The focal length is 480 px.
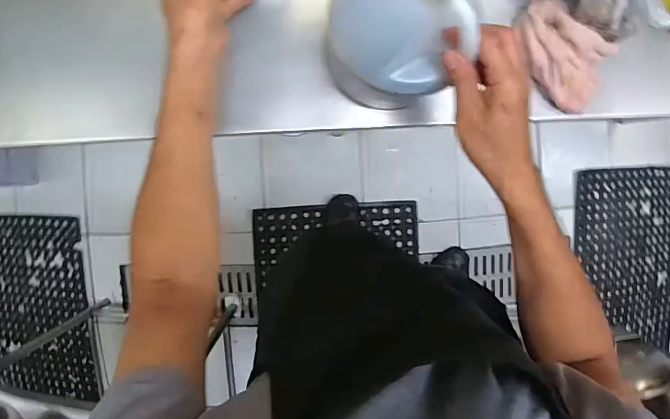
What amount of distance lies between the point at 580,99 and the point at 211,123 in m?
0.470

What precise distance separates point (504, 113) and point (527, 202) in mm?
81

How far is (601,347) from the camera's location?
1.335 ft

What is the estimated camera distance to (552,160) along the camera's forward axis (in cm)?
140.0

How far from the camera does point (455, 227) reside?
143.5 cm

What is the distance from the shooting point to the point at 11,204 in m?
1.322

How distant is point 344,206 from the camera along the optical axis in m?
1.326

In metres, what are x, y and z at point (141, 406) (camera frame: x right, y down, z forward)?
(-0.123, 0.132, 0.272)

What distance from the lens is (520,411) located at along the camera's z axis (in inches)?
10.60

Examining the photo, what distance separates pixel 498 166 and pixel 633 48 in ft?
1.258

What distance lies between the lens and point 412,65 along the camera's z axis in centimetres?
40.6

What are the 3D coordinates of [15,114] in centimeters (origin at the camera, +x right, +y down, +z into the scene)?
(-71.4, -18.7, 86.8)

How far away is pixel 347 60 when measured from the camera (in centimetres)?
42.2

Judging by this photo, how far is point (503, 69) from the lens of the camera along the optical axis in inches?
14.06

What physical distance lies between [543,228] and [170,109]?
0.361 metres

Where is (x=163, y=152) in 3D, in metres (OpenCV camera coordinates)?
(-0.160, -0.051, 0.420)
